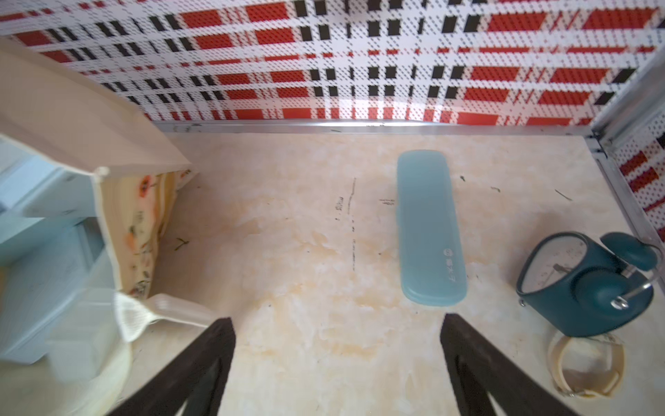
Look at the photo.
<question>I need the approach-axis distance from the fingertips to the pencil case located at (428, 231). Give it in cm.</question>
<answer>20.0</answer>
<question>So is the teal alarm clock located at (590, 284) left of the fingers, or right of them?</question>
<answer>right</answer>
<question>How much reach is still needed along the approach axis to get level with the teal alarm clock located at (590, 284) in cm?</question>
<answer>8.6</answer>
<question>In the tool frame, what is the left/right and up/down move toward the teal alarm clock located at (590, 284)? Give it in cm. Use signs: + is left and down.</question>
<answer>[-21.4, 5.6]</answer>
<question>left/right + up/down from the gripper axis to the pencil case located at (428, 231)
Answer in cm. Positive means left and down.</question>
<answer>[-12.1, 7.9]</answer>
